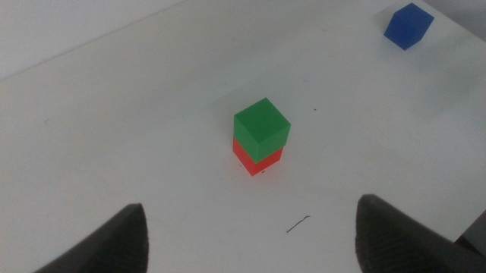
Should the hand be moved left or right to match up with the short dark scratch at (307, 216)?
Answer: The short dark scratch at (307, 216)? right.
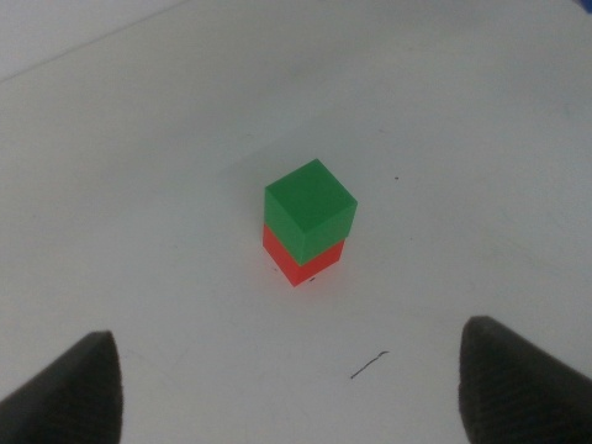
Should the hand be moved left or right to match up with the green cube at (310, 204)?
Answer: The green cube at (310, 204)? right.
